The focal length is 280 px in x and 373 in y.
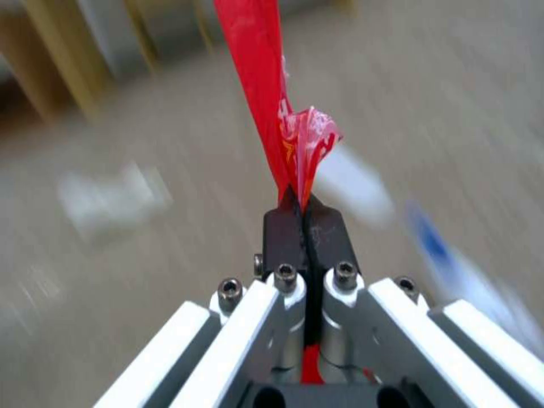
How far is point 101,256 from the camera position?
0.649 meters

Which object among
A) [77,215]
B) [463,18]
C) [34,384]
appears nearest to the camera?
[34,384]

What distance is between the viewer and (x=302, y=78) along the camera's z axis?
97.6 cm

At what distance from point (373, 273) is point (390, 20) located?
0.953m

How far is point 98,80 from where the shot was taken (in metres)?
1.491

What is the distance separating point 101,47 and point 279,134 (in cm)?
190.3

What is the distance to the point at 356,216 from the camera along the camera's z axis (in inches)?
21.38

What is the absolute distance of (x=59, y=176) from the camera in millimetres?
962

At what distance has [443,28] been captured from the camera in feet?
3.119

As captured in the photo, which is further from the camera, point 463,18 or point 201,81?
point 201,81

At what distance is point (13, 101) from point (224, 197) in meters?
1.518

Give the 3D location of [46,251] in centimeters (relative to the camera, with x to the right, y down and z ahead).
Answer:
(-58.8, 9.4, 71.0)

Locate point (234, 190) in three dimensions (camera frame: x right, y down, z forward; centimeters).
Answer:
(-9.6, -2.5, 68.5)

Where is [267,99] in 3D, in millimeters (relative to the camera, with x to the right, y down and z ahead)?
(-3, -37, 132)

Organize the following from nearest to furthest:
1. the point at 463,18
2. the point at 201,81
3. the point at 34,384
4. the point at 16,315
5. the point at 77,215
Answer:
the point at 34,384 < the point at 16,315 < the point at 77,215 < the point at 463,18 < the point at 201,81

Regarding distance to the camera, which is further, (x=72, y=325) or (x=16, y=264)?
(x=16, y=264)

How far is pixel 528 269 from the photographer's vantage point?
0.402 m

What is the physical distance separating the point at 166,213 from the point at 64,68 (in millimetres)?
998

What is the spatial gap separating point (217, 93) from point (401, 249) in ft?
2.712

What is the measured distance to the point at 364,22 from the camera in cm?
116.1

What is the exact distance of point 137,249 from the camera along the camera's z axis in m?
0.636

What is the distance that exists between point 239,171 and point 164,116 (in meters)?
0.513

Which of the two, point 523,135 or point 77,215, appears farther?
point 77,215
